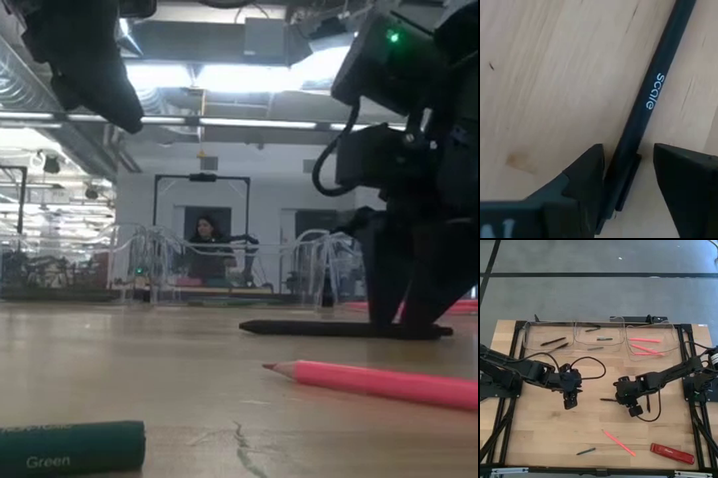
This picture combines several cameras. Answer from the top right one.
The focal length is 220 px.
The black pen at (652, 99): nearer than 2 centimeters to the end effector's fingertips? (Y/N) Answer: N
